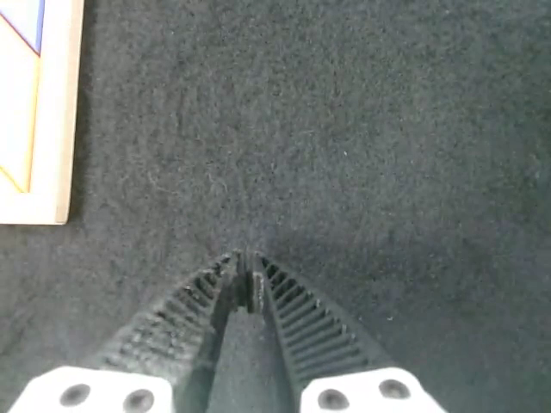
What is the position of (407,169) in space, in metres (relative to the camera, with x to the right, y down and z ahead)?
(0.047, -0.011, 0.135)

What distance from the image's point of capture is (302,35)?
0.14m

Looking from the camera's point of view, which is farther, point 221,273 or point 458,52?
point 458,52

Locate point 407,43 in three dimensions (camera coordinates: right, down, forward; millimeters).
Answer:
(48, -56, 139)

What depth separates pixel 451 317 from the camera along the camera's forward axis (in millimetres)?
132

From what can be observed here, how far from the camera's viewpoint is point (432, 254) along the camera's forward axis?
13.3 cm

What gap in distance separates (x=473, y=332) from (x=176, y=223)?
108 mm

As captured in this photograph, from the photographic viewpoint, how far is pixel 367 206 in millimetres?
136

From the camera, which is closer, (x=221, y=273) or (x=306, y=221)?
(x=221, y=273)

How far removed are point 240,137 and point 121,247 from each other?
2.29 inches

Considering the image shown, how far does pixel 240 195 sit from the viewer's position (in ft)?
0.46

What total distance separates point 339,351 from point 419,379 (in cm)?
6.0

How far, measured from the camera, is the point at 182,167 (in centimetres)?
14.1

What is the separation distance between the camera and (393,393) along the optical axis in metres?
0.07

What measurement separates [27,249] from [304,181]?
0.339 ft

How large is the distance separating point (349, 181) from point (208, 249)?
0.06 m

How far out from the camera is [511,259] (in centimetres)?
13.1

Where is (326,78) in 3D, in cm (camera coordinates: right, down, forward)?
(2.0, -4.4, 14.0)

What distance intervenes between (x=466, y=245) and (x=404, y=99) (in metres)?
0.05

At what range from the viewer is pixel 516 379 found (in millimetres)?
129
